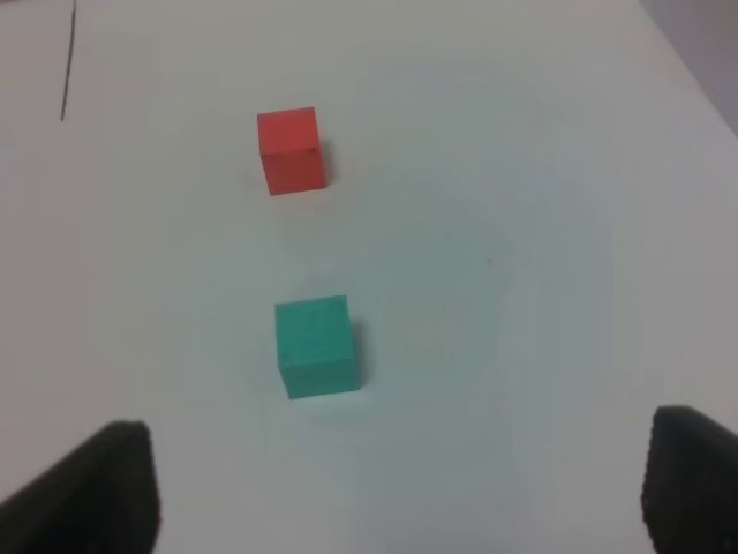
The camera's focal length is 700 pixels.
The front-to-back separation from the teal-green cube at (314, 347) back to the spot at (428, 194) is one hundred thirty-four millimetres.
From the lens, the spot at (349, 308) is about four hundred twenty-eight millimetres away.
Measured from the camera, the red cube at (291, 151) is four hundred forty-four millimetres away.
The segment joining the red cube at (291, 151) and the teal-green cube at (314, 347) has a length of one hundred forty-nine millimetres.
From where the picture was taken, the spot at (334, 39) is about five hundred ninety-seven millimetres away.
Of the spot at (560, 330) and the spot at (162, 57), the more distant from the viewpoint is the spot at (162, 57).
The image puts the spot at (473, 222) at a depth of four hundred seventy millimetres.
